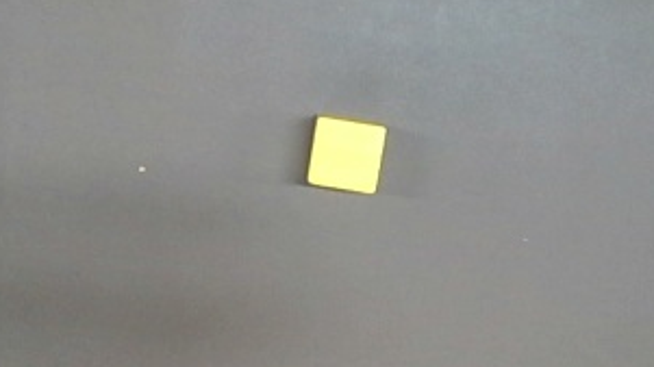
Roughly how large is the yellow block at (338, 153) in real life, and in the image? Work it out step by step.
Actual span: about 5.5 cm
Opposite edges: (308, 149), (383, 161)
Span in the image = sqrt((383 - 308)^2 + (161 - 149)^2) = 76 px
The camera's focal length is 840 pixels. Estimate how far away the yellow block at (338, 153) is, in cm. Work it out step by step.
Depth = focal length * actual span / span in the image = 840 * 5.5 / 76 = 60.8 cm
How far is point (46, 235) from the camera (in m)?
0.663
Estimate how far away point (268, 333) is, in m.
0.675
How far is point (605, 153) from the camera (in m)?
0.651
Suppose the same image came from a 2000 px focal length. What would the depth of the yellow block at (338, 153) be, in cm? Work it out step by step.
Depth = focal length * actual span / span in the image = 2000 * 5.5 / 76 = 144.7 cm
